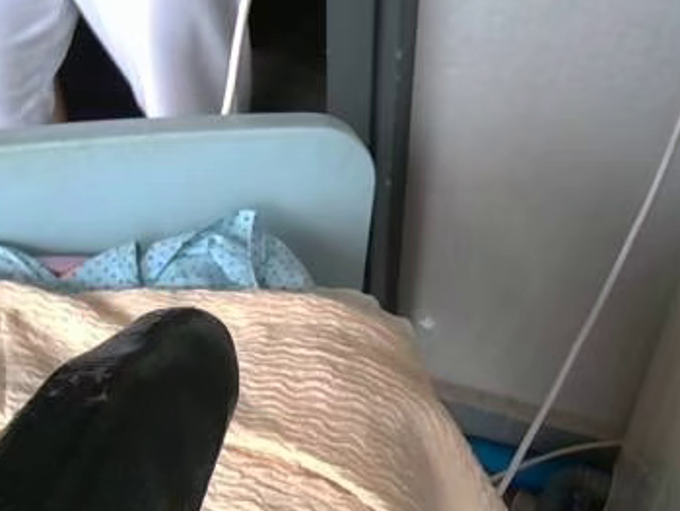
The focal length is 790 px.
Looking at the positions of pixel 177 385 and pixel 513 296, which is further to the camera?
pixel 513 296

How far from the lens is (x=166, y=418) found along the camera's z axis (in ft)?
0.271

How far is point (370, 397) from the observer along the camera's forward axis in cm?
31.9

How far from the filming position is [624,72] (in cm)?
78.4

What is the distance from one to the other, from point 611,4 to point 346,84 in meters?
0.274

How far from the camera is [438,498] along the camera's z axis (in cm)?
33.9

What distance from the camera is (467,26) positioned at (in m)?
0.812

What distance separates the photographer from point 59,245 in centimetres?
45.3

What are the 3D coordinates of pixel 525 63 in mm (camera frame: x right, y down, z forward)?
(194, -200, 813)

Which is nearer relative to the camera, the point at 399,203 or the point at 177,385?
the point at 177,385

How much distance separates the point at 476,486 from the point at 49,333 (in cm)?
21.1

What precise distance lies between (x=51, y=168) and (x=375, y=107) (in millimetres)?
454

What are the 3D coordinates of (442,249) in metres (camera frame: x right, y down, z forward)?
(0.123, -0.006, 0.937)

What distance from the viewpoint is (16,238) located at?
447 millimetres

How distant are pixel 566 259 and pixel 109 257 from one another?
0.605 metres

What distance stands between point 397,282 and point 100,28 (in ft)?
1.379

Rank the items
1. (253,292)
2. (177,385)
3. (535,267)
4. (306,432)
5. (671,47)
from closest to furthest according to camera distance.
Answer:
(177,385) → (306,432) → (253,292) → (671,47) → (535,267)

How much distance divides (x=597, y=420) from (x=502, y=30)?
1.665 feet

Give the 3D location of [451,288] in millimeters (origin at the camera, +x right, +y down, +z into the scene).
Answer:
(138, 41, 955)

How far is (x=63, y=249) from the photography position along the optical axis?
45.4 cm

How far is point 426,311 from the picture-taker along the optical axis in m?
0.981

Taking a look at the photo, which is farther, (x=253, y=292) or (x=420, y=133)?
(x=420, y=133)

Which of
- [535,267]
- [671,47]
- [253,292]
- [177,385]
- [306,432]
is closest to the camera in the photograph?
[177,385]
